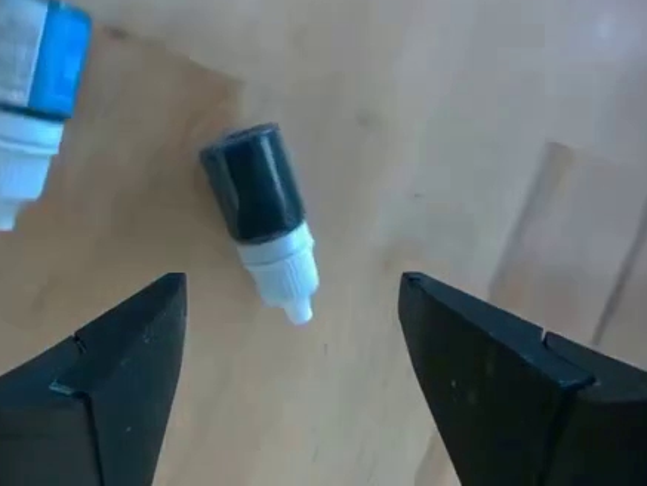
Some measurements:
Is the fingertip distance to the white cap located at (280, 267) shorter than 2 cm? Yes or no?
Yes

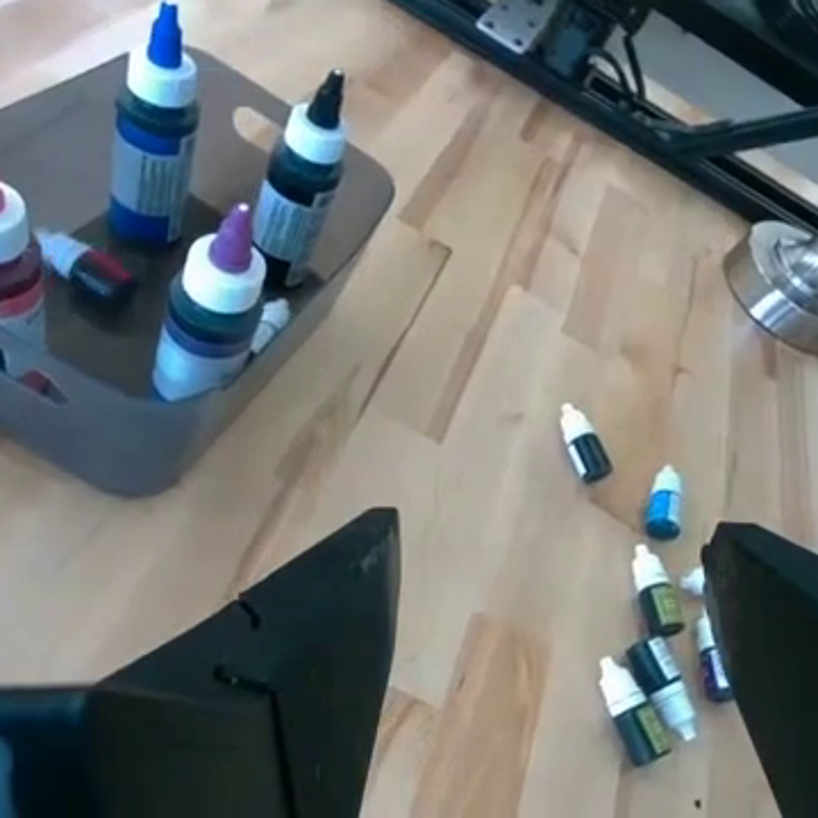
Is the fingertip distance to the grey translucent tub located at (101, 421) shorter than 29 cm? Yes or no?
Yes

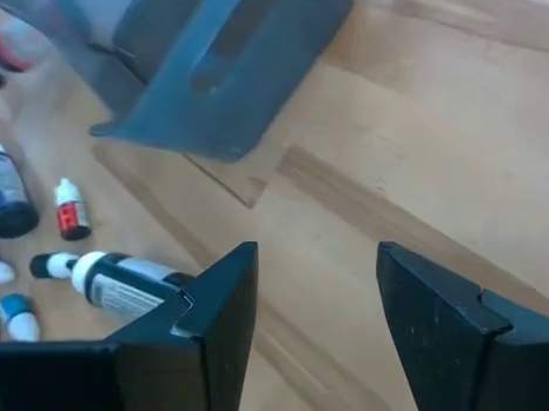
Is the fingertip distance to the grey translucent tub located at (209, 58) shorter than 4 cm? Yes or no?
No

